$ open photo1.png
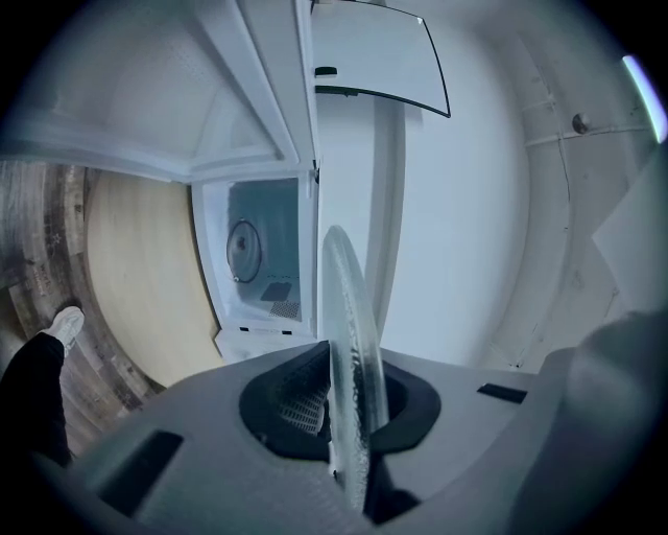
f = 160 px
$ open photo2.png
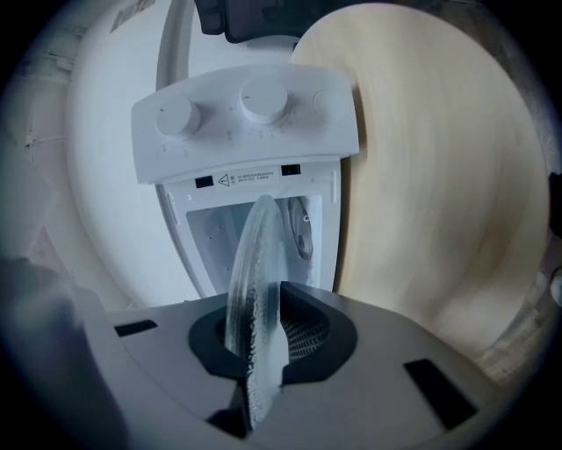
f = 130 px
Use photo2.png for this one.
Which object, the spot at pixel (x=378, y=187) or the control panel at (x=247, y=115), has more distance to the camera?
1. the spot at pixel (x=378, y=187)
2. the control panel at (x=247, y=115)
1. the spot at pixel (x=378, y=187)
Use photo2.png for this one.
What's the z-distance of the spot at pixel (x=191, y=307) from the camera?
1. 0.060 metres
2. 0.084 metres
1. 0.060 metres
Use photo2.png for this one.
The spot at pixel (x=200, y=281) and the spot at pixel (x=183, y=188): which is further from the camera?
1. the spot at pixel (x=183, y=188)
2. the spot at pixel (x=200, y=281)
2. the spot at pixel (x=200, y=281)
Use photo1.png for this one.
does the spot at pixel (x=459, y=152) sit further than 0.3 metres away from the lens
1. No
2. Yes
2. Yes
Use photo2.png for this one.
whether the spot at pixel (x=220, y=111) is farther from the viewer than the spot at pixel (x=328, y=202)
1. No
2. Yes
1. No
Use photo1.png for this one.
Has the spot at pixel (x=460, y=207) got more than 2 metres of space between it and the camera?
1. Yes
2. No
2. No
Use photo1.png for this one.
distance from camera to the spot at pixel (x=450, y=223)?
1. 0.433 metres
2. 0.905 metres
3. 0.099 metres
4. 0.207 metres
2. 0.905 metres
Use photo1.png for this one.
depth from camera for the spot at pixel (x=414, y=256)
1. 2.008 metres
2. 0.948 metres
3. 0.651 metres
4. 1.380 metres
2. 0.948 metres
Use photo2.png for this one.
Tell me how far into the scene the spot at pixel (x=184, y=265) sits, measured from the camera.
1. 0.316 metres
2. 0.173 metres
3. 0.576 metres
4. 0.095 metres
2. 0.173 metres
